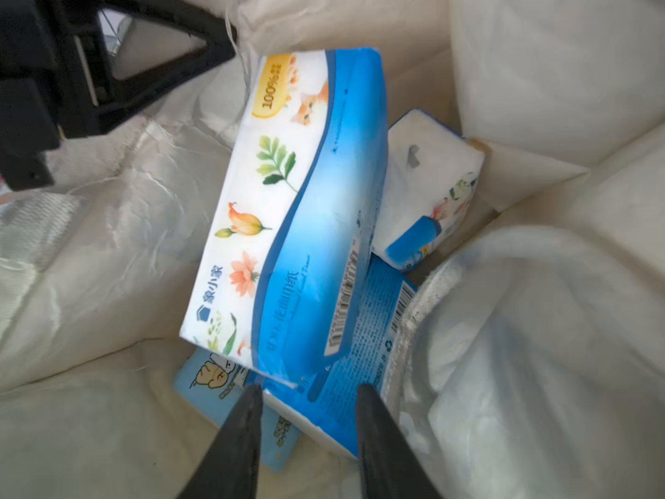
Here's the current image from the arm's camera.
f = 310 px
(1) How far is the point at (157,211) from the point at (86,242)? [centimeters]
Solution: 3.7 centimeters
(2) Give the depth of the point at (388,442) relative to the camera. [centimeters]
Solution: 7.4 centimeters
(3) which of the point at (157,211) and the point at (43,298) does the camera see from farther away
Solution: the point at (157,211)
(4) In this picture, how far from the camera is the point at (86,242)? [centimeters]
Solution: 15.2 centimeters
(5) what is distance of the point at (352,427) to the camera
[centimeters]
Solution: 21.0 centimeters
